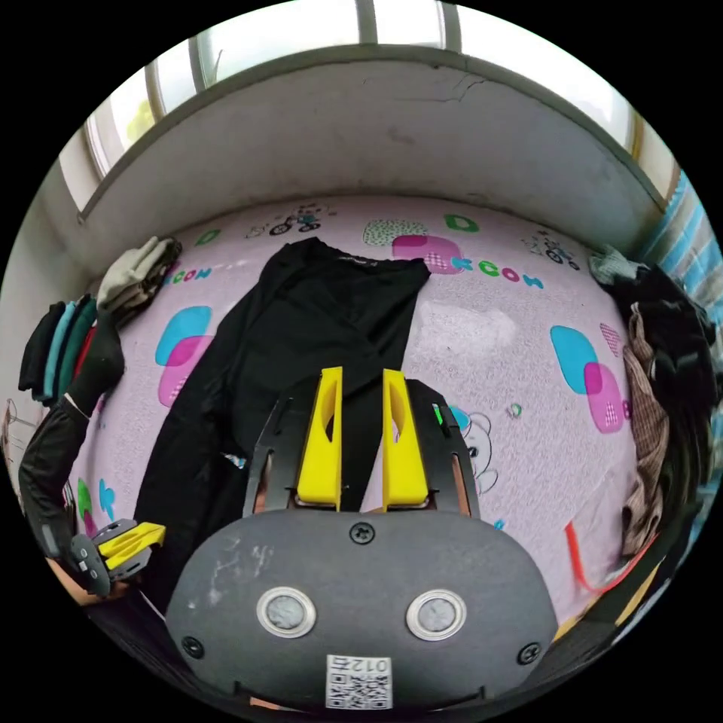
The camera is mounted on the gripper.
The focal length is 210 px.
Input: How far is point (285, 367) from where the picture was taken, in metres?
Output: Close to 0.22 meters.
Input: Is point (313, 198) or point (538, 383) the nearer one?
Output: Looks like point (538, 383).
Input: Check whether the distance from the camera to point (298, 334) is below 0.2 meters. Answer yes or no.
Output: No
Input: point (539, 360) further than 0.09 meters from cam
Answer yes or no.
Output: Yes
Input: Under 0.1 meters from the camera, point (251, 242)? Answer yes or no.
Output: No
Input: In this picture, how far from the camera is point (501, 410), in metres?
Output: About 0.20 meters from the camera.
